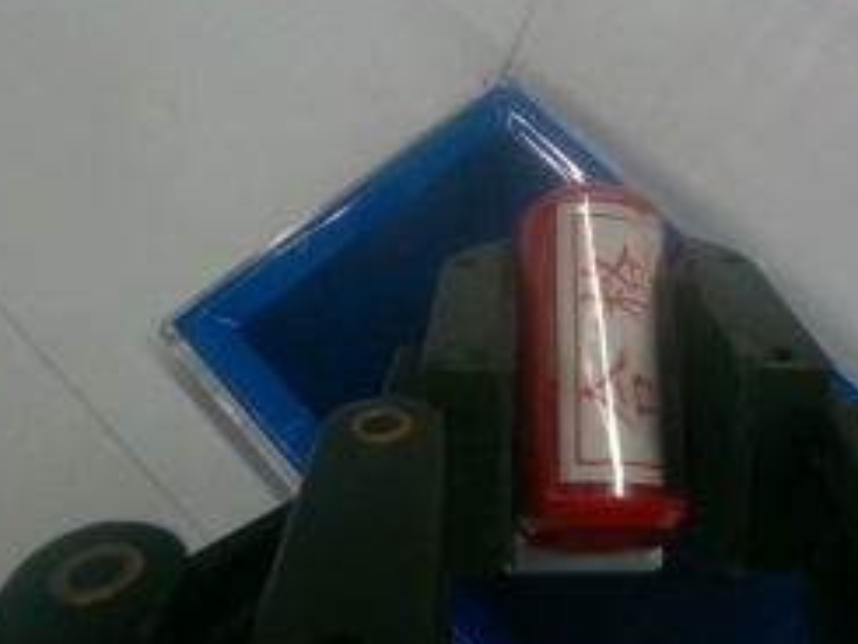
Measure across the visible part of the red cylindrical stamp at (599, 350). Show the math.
Actual size ~ 4.4 cm
Edges: (597, 186), (602, 550)
Size in pixels = sqrt((602 - 597)**2 + (550 - 186)**2) = 364 px
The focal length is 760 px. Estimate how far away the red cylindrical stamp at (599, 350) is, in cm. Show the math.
Depth = focal length * actual size / size in pixels = 760 * 4.4 / 364 = 9.2 cm
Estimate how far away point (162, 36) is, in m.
0.181
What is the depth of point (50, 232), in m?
0.156
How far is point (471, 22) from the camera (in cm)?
19.2
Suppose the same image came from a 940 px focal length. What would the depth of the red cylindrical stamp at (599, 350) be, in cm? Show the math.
Depth = focal length * actual size / size in pixels = 940 * 4.4 / 364 = 11.4 cm
